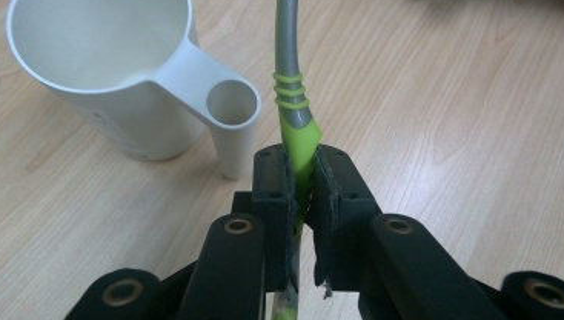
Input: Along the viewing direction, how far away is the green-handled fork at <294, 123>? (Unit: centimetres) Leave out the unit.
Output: 9.7
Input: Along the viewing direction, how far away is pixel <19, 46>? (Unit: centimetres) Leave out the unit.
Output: 13.1
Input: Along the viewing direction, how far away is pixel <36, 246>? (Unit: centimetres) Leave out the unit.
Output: 19.3
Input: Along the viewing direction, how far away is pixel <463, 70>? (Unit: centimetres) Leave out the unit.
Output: 26.8
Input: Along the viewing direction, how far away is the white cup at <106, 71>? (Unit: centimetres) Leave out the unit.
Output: 20.3
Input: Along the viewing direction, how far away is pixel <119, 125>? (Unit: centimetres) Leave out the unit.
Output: 15.5
